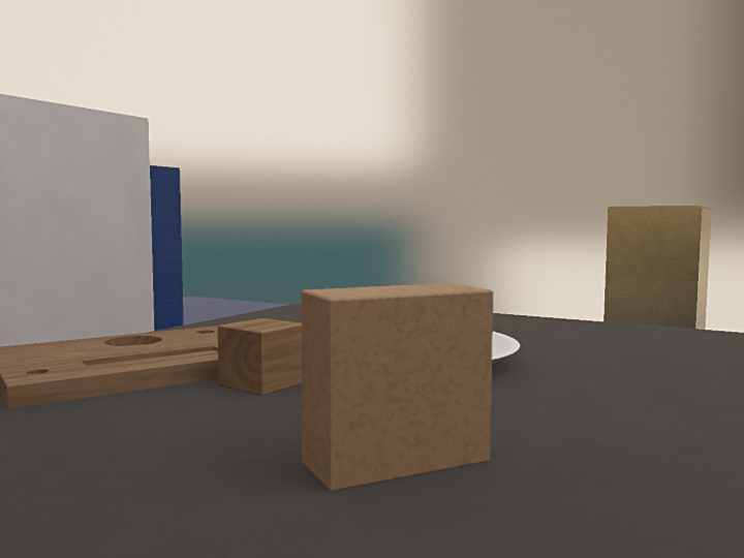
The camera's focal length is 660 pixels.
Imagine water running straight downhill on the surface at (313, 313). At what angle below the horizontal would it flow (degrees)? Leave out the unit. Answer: 90
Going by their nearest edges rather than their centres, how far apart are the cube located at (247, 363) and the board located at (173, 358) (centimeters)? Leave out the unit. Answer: 0.6
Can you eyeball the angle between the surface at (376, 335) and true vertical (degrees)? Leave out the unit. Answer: 0
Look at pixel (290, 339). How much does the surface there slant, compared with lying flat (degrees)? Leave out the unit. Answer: 90
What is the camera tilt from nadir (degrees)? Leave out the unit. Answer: 85
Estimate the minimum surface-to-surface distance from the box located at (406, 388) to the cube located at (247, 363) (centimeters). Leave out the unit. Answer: 10.9
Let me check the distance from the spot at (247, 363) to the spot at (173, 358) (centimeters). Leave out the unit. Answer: 7.9
